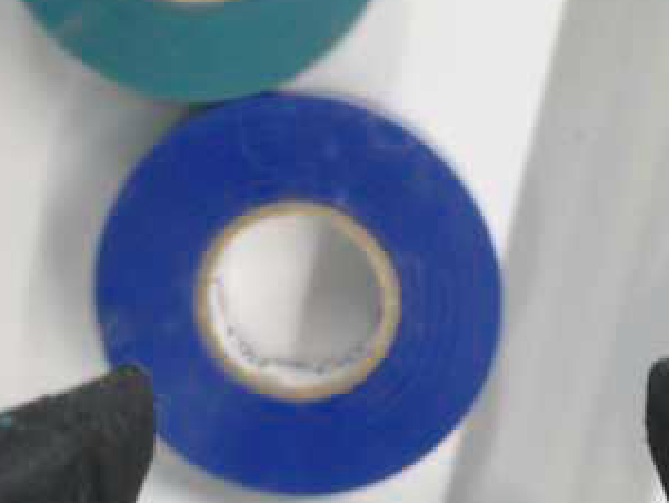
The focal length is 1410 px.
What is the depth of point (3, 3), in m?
0.268
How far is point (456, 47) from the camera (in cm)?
26.8
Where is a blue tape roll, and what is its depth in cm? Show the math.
Pixel: (252, 156)
Edge pixels: (187, 121), (411, 461)
Span in pixels = √((411 - 187)² + (461 - 121)²) = 407 px
True span ≈ 7.4 cm
Distance from the camera = focal length × true span / span in pixels = 1410 × 7.4 / 407 = 25.6 cm
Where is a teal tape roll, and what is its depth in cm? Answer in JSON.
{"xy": [183, 45], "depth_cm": 24.8}
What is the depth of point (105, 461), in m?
0.147
